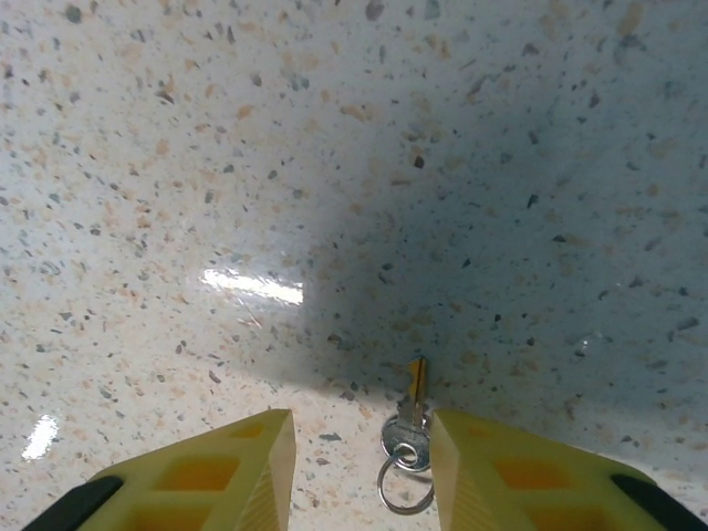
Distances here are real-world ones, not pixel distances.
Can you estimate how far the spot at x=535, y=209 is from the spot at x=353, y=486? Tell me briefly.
My estimate is 0.08 metres.
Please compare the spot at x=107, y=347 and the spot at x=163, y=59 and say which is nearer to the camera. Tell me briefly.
The nearer one is the spot at x=163, y=59.
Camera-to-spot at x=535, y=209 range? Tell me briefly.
0.08 metres from the camera.
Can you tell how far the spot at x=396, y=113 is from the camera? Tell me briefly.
Looks like 0.08 metres.
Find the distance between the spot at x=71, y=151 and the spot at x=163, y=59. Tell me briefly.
It comes to 0.03 metres.
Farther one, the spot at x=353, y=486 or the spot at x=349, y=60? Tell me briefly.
The spot at x=353, y=486 is the more distant one.
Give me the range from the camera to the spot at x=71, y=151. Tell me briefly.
About 0.10 metres.
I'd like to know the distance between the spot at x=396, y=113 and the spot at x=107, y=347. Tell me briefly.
My estimate is 0.10 metres.
